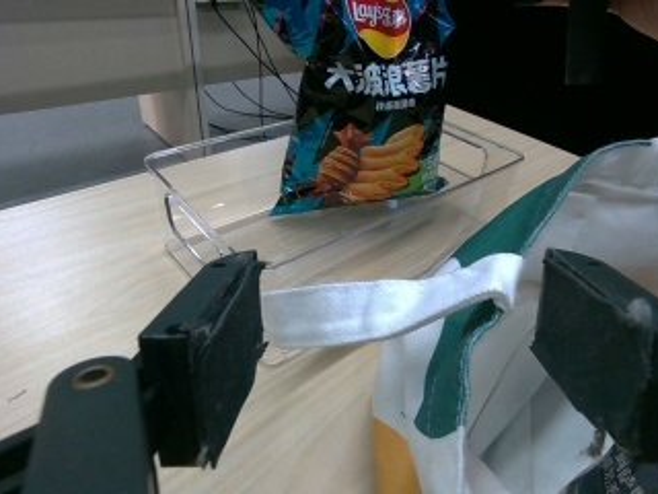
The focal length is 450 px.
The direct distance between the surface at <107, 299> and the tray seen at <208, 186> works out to 15.9 cm.
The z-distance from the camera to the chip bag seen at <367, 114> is 32.8 cm.
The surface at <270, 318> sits 18.6 cm from the camera.
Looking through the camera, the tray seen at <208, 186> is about 43.9 cm away.
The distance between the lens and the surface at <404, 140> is 34.5 cm.
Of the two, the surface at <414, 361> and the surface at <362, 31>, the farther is the surface at <362, 31>.
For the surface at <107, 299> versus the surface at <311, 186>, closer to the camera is the surface at <107, 299>.
